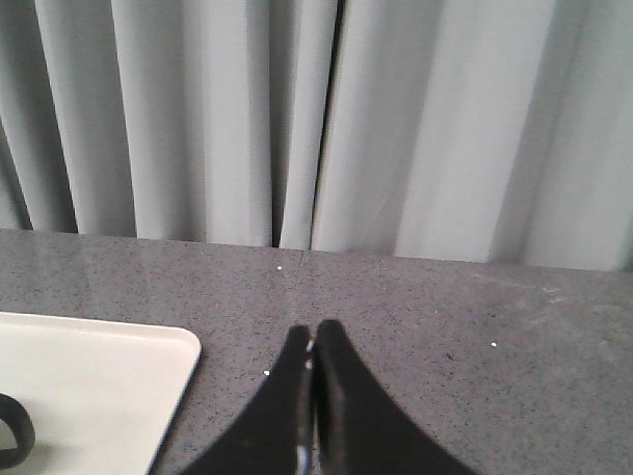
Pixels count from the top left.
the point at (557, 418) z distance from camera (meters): 0.46
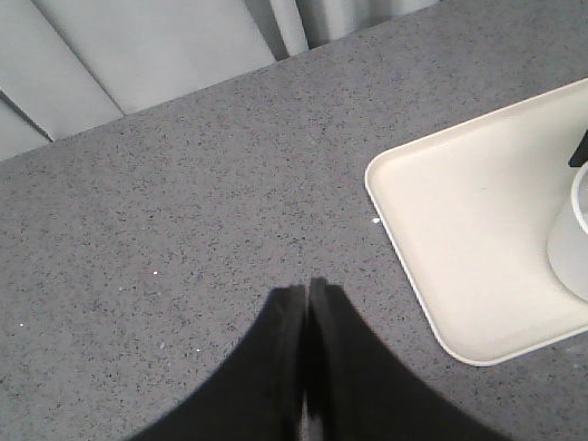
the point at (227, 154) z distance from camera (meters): 0.59
